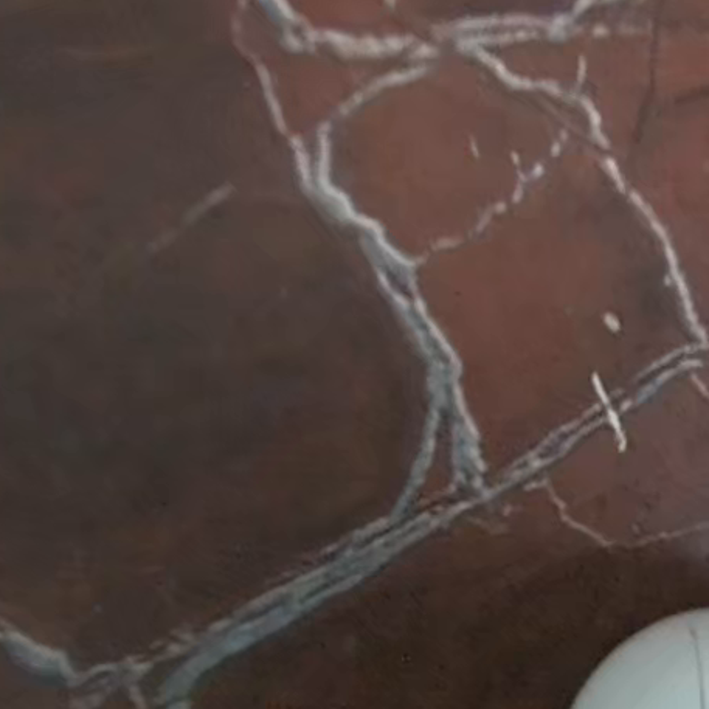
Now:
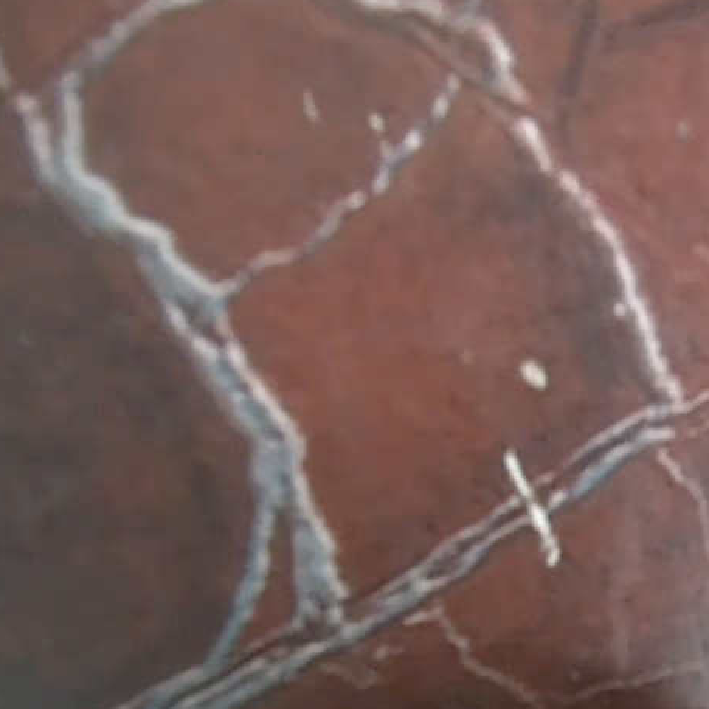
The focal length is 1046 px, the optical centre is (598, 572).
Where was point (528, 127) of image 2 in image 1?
[610, 163]
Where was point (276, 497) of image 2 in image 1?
[442, 401]
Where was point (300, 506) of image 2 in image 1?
[457, 407]
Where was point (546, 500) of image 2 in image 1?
[618, 406]
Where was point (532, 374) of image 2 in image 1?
[611, 322]
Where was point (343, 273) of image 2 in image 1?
[491, 253]
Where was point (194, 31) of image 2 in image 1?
[404, 99]
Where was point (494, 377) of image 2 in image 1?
[585, 324]
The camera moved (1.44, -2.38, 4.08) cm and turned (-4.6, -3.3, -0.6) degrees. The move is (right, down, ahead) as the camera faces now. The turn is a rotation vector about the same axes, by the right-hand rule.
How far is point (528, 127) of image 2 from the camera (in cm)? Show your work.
Match in image 1: (610, 163)
Lens distortion: small, but non-square pixels can throw off triangulation
Estimated depth ≈ 7.9 cm
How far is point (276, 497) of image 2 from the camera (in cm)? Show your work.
Match in image 1: (442, 401)
Lens distortion: small, but non-square pixels can throw off triangulation
Estimated depth ≈ 8.3 cm
